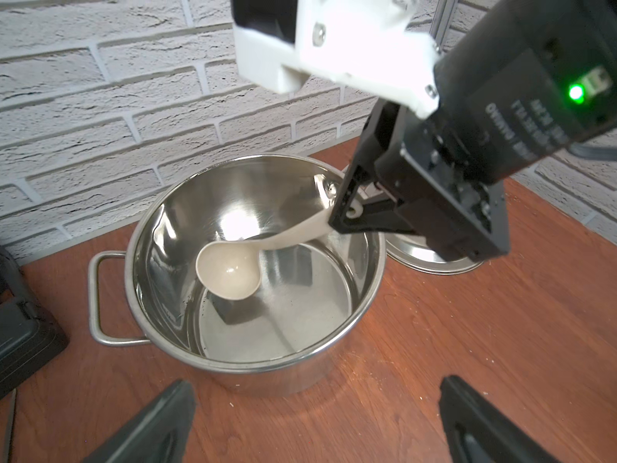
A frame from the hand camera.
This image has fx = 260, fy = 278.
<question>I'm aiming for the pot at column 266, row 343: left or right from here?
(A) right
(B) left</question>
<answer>(B)</answer>
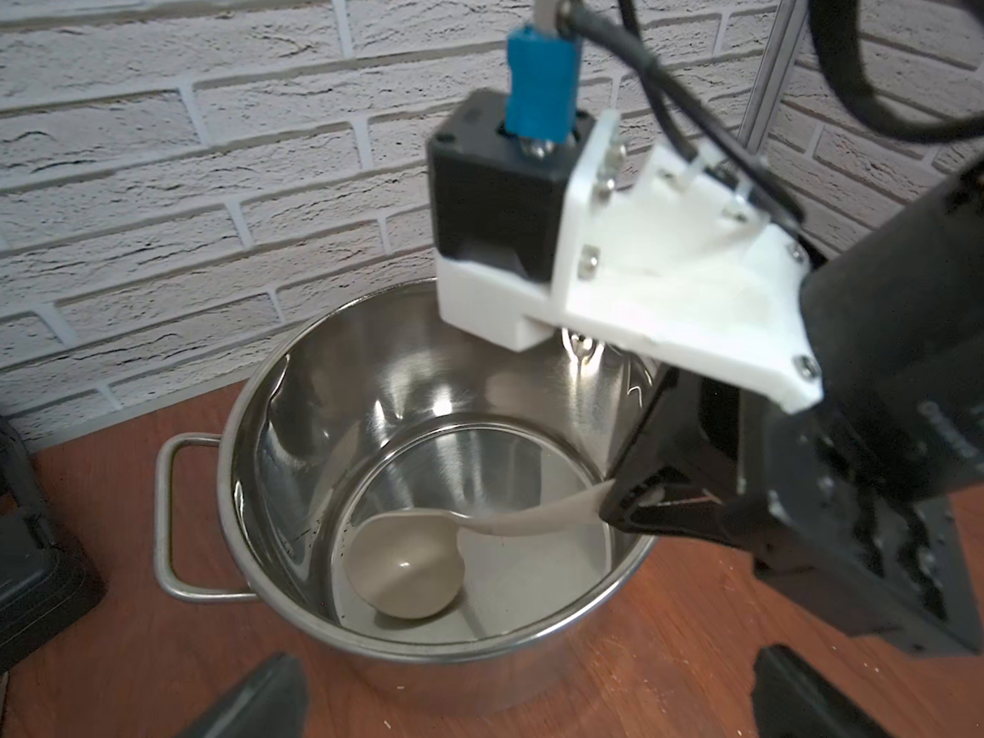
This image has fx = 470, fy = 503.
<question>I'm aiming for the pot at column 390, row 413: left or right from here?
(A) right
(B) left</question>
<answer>(B)</answer>
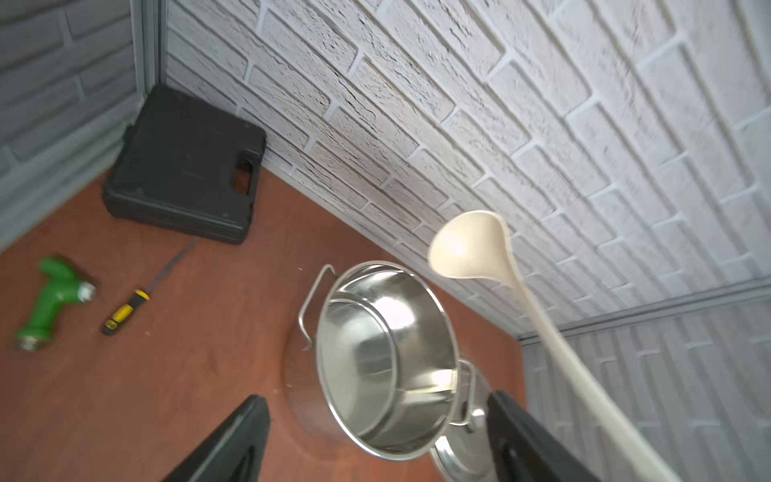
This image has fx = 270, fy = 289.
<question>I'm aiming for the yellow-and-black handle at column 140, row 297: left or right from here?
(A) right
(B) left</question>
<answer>(B)</answer>
